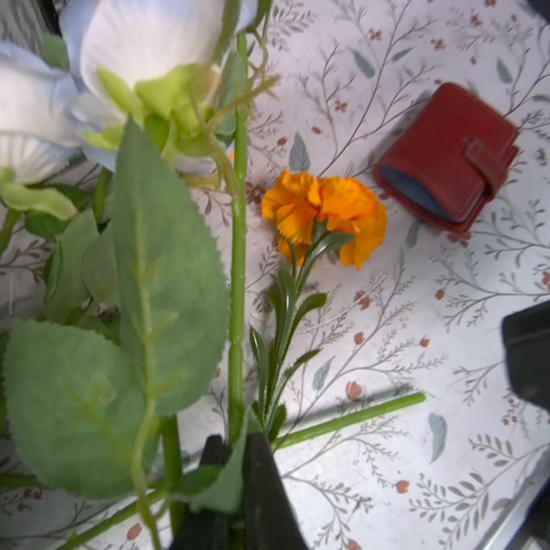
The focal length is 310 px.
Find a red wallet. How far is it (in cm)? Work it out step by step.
Pixel: (447, 152)
Edge pixels: (410, 212), (491, 107)
Size in pixels = √((491 − 410)² + (212 − 107)²) = 133 px
True size ≈ 10.1 cm
Depth = focal length × true size ÷ size in pixels = 310 × 10.1 ÷ 133 = 23.5 cm
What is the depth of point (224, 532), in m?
0.063
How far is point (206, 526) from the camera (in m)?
0.061
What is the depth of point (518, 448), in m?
0.199
